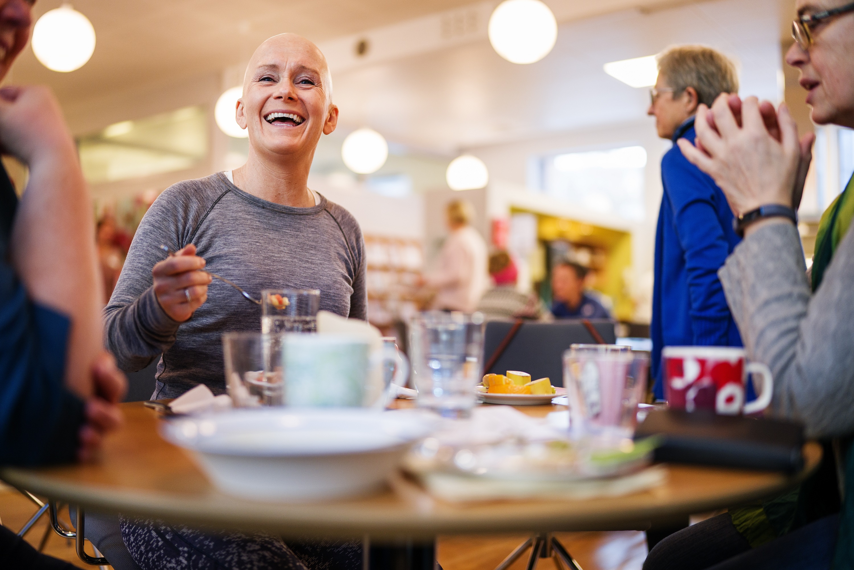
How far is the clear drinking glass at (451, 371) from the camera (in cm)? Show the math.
Opposite edges: (447, 312), (447, 417)
True size: about 11.9 cm
Apparent size = 417 - 312 = 105 px
Focal length: about 830 px
Depth = focal length * true size / apparent size = 830 * 11.9 / 105 = 94.1 cm
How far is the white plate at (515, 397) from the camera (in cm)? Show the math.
Opposite edges: (476, 392), (565, 394)
True size: about 13.0 cm
Apparent size = sqrt((565 - 476)^2 + (394 - 392)^2) = 89 px
Depth = focal length * true size / apparent size = 830 * 13.0 / 89 = 121.2 cm
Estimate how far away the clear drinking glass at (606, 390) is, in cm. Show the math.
Opposite edges: (609, 344), (609, 432)
True size: about 9.5 cm
Apparent size = 432 - 344 = 88 px
Depth = focal length * true size / apparent size = 830 * 9.5 / 88 = 89.6 cm
